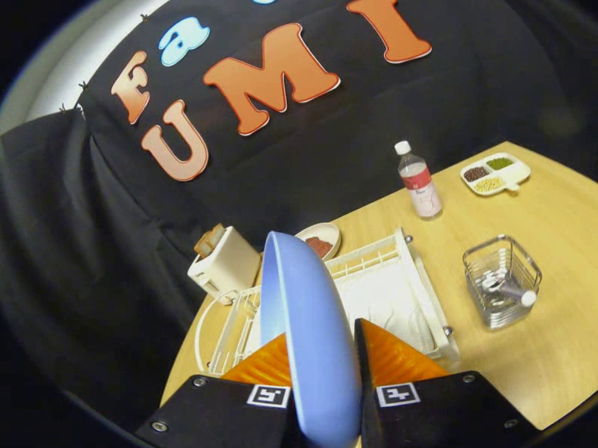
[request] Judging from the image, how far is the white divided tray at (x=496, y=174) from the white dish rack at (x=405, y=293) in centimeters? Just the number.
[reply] 40.7
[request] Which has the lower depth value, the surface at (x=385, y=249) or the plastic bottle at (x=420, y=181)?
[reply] plastic bottle at (x=420, y=181)
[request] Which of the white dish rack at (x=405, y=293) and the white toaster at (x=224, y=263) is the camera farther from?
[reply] white toaster
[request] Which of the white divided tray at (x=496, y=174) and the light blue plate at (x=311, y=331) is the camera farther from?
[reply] white divided tray
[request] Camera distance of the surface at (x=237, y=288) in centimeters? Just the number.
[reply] 63.2
